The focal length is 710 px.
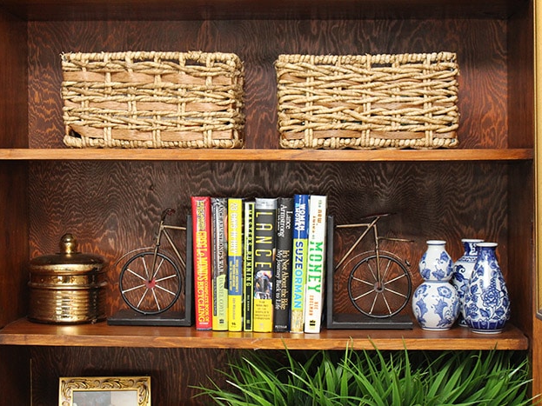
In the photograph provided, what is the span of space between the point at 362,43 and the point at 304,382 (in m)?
0.82

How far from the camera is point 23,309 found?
170 centimetres

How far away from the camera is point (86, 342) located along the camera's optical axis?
1.51 metres

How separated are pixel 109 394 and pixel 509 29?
129cm

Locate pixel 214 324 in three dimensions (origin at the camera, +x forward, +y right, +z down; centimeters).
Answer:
(157, -13, 27)

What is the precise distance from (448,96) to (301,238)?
0.44 metres

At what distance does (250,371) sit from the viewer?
5.38 ft

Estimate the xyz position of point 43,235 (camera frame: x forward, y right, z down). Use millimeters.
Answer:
(1772, -568, 81)

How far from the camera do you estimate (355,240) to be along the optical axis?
1747mm

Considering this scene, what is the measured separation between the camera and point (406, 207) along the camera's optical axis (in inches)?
68.6

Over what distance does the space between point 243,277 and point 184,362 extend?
33 cm

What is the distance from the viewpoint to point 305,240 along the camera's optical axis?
155cm

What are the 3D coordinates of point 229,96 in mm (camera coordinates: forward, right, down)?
(1524, -90, -230)

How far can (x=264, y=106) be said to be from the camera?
1747 millimetres

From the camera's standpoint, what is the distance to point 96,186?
1767 millimetres

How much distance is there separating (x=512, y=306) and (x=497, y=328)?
150 mm

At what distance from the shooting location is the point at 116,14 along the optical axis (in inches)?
66.6

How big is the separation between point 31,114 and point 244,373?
0.82 m
